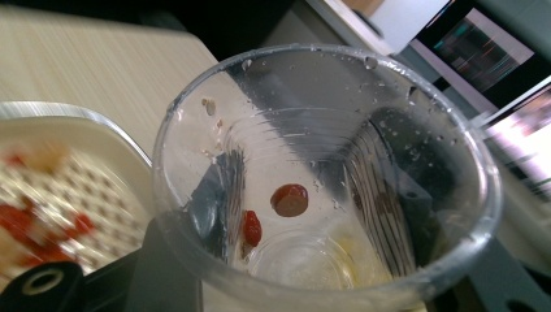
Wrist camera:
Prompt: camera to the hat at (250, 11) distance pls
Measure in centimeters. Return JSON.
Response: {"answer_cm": null}

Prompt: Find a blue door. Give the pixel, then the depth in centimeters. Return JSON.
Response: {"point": null, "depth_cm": null}

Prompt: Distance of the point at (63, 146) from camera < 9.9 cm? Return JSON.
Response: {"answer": false}

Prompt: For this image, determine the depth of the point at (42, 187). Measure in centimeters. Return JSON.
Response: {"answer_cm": 17.0}

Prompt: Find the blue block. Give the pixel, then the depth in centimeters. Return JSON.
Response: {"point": null, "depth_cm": null}

